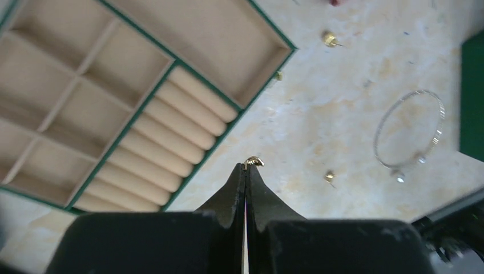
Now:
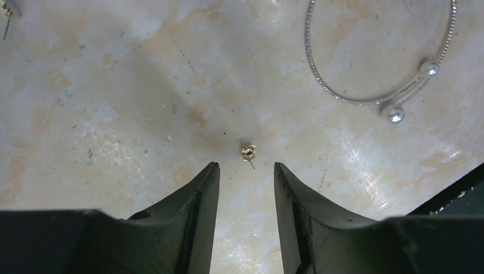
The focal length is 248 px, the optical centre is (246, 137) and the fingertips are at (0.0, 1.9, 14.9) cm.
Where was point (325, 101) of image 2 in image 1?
[372, 161]
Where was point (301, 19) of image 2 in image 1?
[380, 119]
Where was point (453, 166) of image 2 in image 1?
[409, 213]
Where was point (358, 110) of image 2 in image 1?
[383, 170]
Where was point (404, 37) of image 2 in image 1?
[415, 139]
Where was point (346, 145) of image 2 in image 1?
[370, 186]
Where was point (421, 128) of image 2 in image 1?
[404, 188]
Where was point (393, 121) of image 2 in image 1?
[398, 181]
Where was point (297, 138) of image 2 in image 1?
[352, 176]
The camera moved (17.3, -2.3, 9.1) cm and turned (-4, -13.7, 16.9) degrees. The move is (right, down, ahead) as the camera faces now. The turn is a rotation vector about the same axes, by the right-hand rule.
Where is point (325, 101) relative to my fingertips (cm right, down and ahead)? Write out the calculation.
In image 1: (372, 161)
Lens distortion: small
Without the rotation = (372, 161) rotated by (4, 13.7, -16.9) degrees = (457, 92)
Disparity in x = 457 - 325 = 132 px
Pixels from centre = 457 - 246 = 211 px
Depth = (focal length * move right - pixels from centre * move ahead) / disparity = (248 * 17.3 - 211 * 9.1) / 132 = (4290.4 - 1920.1) / 132 = 2370.3 / 132 = 18.0 cm
Right of the camera = (x - centre x) * depth / focal length = (325 - 246) * 18.0 / 248 = 5.7 cm
Down from the camera = (y - centre y) * depth / focal length = (101 - 137) * 18.0 / 248 = -2.6 cm
Offset = (right, down, depth) - fingertips = (5.7, -2.6, 18.0) - (0.0, 1.9, 14.9) = (5.7, -4.5, 3.1) cm
Is that point where the fingertips would close? no
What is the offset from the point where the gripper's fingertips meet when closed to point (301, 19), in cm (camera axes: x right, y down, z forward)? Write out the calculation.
In image 1: (380, 119)
Lens distortion: small
Without the rotation = (380, 119) rotated by (4, 13.7, -16.9) degrees = (455, 41)
Disparity in x = 455 - 301 = 154 px
Pixels from centre = 455 - 246 = 209 px
Depth = (focal length * move right - pixels from centre * move ahead) / disparity = (248 * 17.3 - 209 * 9.1) / 154 = (4290.4 - 1901.9) / 154 = 2388.5 / 154 = 15.5 cm
Right of the camera = (x - centre x) * depth / focal length = (301 - 246) * 15.5 / 248 = 3.4 cm
Down from the camera = (y - centre y) * depth / focal length = (19 - 137) * 15.5 / 248 = -7.4 cm
Offset = (right, down, depth) - fingertips = (3.4, -7.4, 15.5) - (0.0, 1.9, 14.9) = (3.4, -9.3, 0.6) cm
Is that point where the fingertips would close? no
